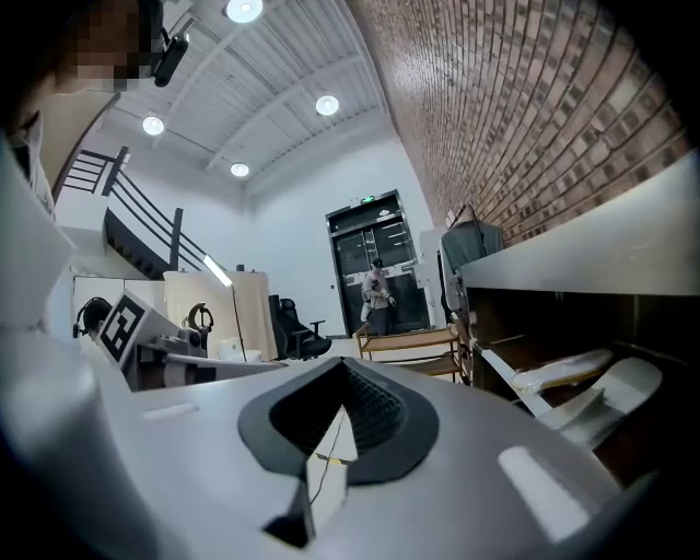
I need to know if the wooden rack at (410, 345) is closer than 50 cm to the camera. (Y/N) N
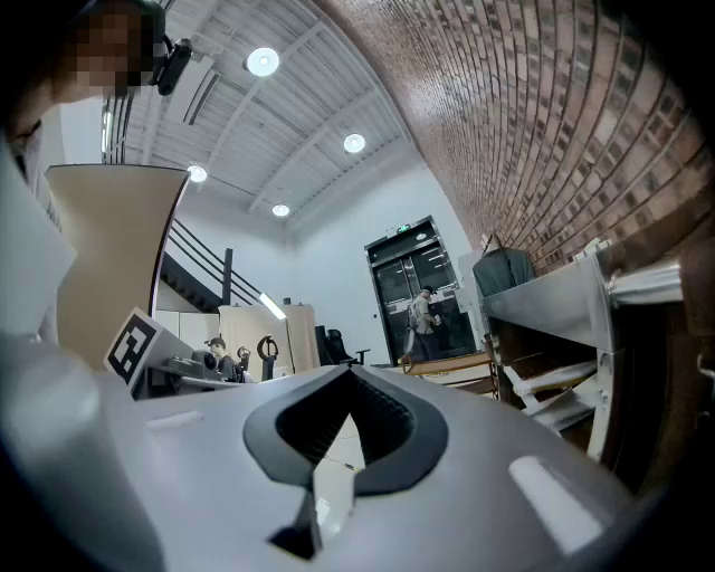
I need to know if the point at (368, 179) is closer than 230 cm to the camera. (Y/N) N
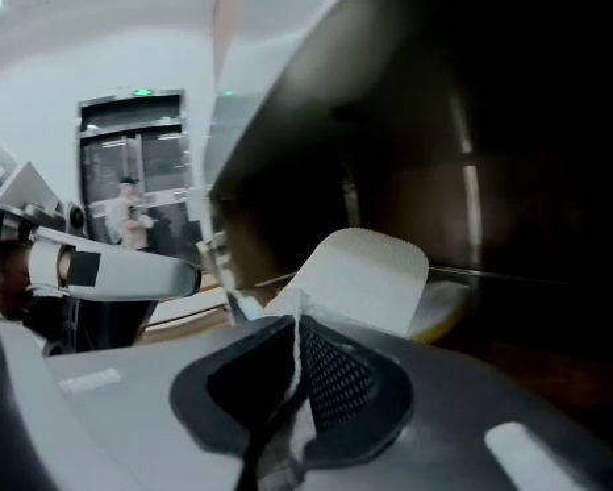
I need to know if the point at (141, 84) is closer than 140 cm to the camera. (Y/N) N
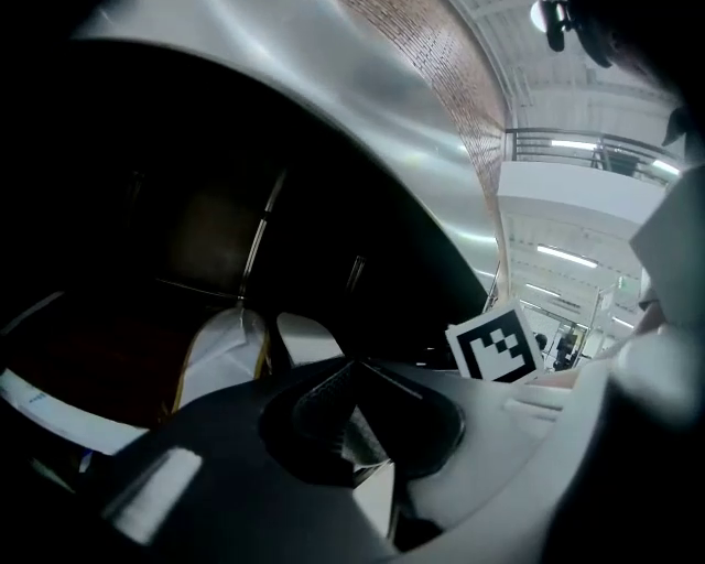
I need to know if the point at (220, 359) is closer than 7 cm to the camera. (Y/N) N
